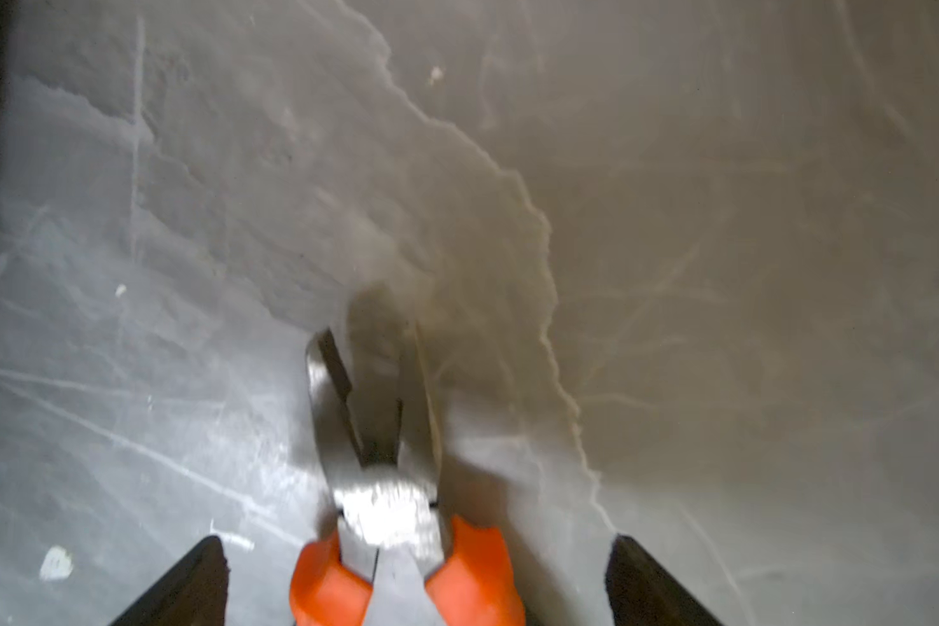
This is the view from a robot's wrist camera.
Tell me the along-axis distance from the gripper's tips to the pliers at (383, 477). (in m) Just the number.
0.011
